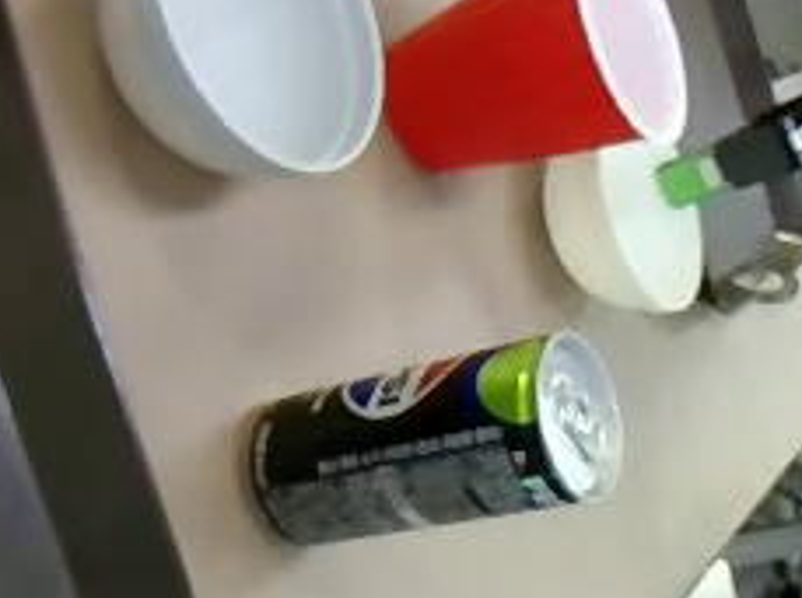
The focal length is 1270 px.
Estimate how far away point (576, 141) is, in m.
0.528
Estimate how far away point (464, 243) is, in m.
0.611
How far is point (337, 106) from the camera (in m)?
0.456
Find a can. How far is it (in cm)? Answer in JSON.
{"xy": [495, 431], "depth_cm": 37.6}
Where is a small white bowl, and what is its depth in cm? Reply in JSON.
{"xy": [236, 8], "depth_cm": 44.1}
